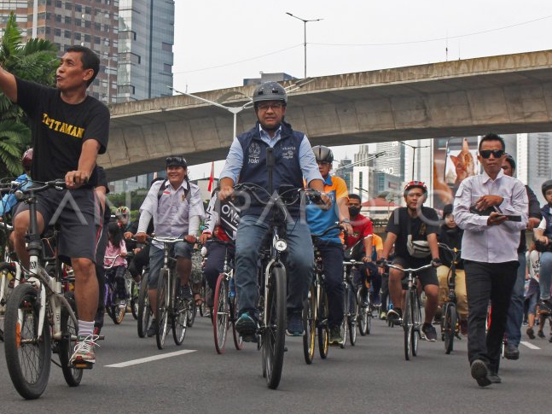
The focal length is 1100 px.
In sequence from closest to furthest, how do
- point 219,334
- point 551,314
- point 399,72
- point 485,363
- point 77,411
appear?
1. point 77,411
2. point 485,363
3. point 219,334
4. point 551,314
5. point 399,72

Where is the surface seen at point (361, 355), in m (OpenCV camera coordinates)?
(0.81, 1.42, 10.55)

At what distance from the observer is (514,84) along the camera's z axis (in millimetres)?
35330

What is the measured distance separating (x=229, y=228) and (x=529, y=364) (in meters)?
3.17

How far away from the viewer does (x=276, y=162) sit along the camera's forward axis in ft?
25.9

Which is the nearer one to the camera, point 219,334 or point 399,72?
point 219,334

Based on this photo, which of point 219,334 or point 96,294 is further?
point 219,334

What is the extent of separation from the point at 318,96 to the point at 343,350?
96.0ft

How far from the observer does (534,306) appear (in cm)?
1820

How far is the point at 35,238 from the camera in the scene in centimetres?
614

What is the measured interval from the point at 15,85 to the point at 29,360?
5.70 ft

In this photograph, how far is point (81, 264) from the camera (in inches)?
253

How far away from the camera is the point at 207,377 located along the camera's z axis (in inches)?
297

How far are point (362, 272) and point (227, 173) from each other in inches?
285

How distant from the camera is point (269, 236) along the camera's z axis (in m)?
7.66

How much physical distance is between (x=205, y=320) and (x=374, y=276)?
274 centimetres

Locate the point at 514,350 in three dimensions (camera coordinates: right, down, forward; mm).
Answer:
(2120, 1272, 9828)

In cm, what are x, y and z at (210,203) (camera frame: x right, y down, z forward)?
(-71, -4, 1182)

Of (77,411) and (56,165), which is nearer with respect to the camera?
(77,411)

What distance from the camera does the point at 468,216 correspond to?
318 inches

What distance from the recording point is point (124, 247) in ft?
51.4

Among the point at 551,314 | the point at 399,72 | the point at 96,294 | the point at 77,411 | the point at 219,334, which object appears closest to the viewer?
the point at 77,411

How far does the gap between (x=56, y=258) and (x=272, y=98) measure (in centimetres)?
223
